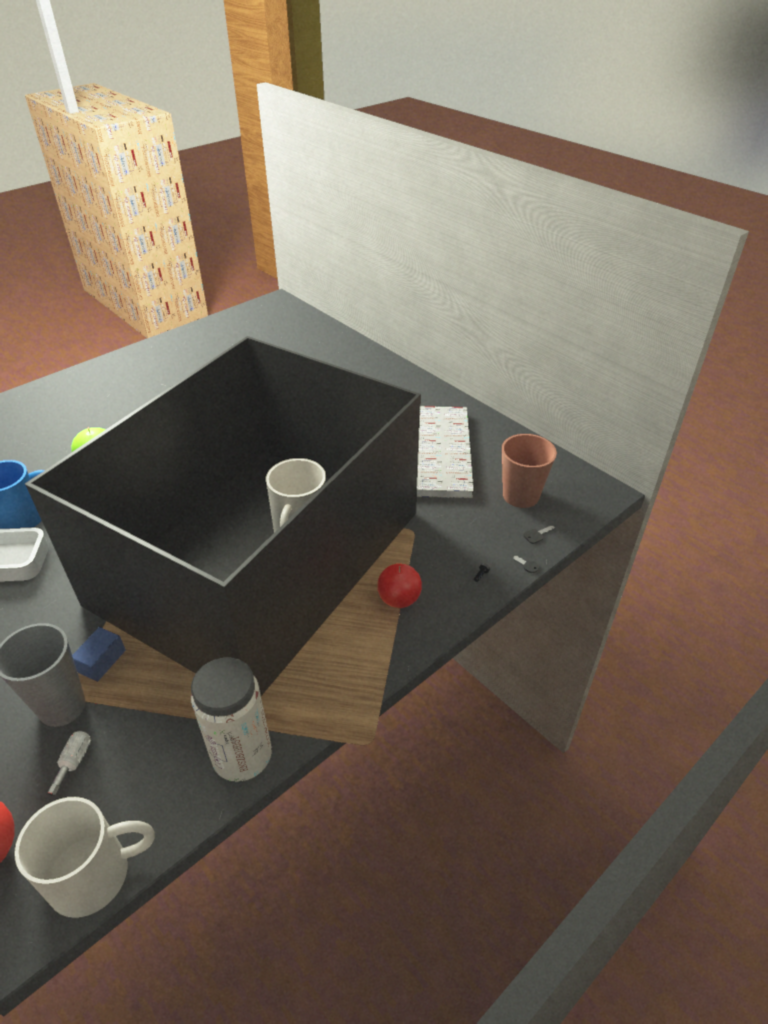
**Question:** If I'm looking through this camera, how far away is the surface at (x=275, y=580)?
**Answer:** Roughly 79.3cm from the viewpoint.

**Question:** How far apart are the jar at (x=231, y=718) and the surface at (x=46, y=455) in real space, point to point?
**Answer:** It's about 73.1cm.

**Question:** The mug at (x=69, y=847) or the surface at (x=191, y=885), which one's closer?
**Answer:** The nearer one is the mug at (x=69, y=847).

**Question:** How far off is the screwdriver at (x=70, y=758) from whoever took this picture?
**Answer:** I'd estimate 78.7cm.

**Question:** Identify whichever of the surface at (x=46, y=455) and the jar at (x=231, y=718) lies farther from the camera.
**Answer:** The surface at (x=46, y=455) sits farther back.

**Question:** what is distance of the surface at (x=258, y=460) to the camera
**Answer:** Maybe 119.7cm.

**Question:** distance camera the surface at (x=94, y=832)
**Answer:** Approximately 73.4cm.

